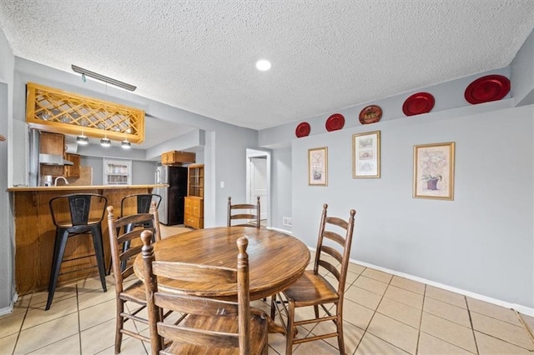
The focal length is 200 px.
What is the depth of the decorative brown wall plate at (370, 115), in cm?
301.6
